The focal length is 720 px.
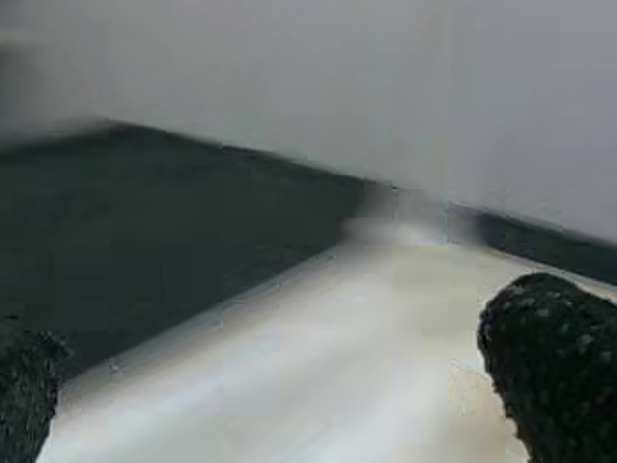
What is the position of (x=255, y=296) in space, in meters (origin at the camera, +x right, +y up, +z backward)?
(-0.033, -0.041, -0.452)

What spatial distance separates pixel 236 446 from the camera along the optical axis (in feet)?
0.94

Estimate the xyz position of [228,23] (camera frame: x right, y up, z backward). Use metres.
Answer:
(-0.092, 0.237, -0.834)

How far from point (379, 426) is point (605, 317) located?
0.831ft

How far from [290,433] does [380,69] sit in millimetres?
557

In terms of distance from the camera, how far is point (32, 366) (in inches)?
3.36

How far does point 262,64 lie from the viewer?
2.734 feet

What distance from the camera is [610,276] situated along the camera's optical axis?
0.63m

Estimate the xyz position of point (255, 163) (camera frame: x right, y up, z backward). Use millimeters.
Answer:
(-55, 70, -750)

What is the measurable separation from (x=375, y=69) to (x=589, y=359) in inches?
29.05

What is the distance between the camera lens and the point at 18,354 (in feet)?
0.27

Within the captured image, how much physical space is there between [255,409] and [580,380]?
24.6cm

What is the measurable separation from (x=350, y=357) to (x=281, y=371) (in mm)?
46

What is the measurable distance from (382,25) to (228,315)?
0.50 meters

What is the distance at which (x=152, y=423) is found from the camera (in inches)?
11.22

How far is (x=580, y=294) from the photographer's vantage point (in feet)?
0.30

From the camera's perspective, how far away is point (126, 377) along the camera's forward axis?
0.31 metres

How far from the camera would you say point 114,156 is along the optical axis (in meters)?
0.72
